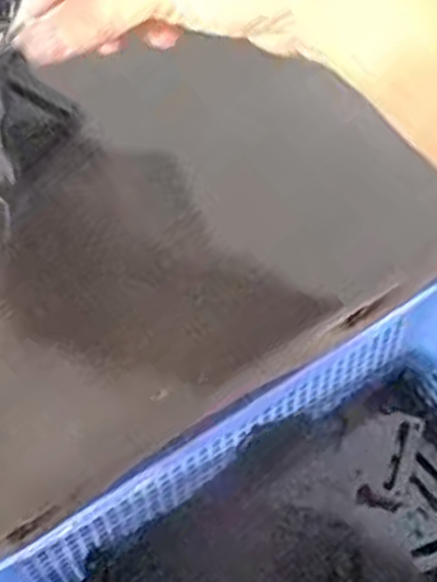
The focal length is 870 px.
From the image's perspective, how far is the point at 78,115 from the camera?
0.404 m

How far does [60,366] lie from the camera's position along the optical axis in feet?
1.208

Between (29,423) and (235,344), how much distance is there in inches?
3.83

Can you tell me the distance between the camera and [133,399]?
1.220ft

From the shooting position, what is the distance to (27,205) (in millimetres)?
389

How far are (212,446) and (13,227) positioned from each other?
0.146 meters

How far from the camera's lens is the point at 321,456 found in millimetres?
476

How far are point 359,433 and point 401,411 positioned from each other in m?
0.028

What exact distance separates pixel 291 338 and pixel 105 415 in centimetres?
9.2

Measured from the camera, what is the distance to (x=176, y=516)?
17.80 inches

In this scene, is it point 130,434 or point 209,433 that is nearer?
point 130,434

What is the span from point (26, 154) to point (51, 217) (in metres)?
0.033

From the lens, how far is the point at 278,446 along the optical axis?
47.5 centimetres

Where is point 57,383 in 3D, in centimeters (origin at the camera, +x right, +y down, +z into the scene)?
(-6.9, 4.0, 36.7)

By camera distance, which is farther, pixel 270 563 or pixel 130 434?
pixel 270 563

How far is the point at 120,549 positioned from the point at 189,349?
0.127 m

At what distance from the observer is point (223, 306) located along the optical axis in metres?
0.393

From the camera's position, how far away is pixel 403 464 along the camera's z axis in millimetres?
482

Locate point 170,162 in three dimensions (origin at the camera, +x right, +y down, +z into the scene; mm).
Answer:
(-23, -59, 401)

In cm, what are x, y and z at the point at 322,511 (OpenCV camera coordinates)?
(5.5, 11.7, 46.6)
